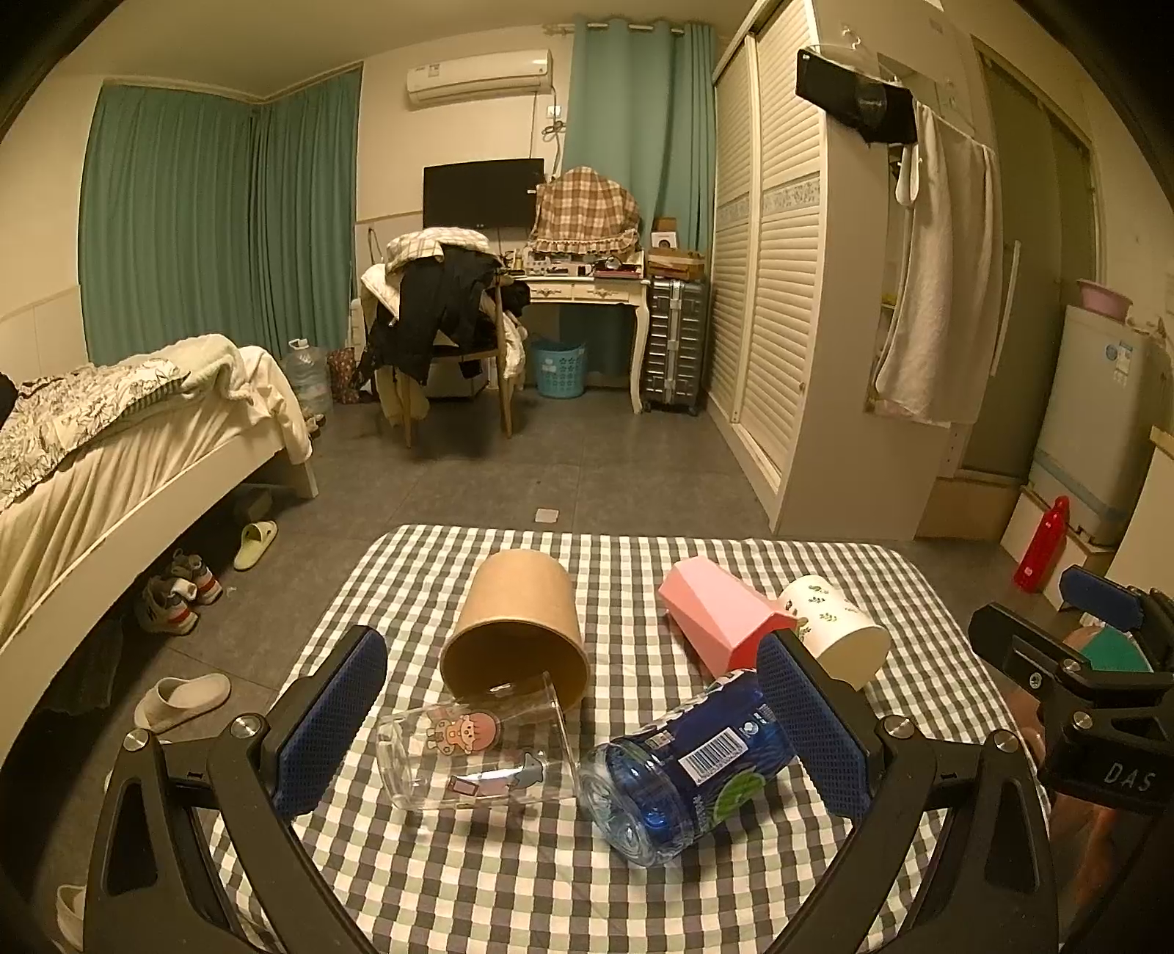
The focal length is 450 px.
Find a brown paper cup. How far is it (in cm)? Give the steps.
Location: (515, 643)
Edge pixels: (458, 619), (581, 634)
Apparent span = sqrt((581 - 458)**2 + (634 - 619)**2) = 124 px
Actual span ~ 6.8 cm
Depth = focal length * actual span / apparent span = 450 * 6.8 / 124 = 24.7 cm
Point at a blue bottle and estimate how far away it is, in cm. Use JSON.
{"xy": [658, 787], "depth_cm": 16.7}
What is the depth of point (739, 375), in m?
1.870
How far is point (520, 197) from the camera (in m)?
2.176
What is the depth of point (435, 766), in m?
0.182
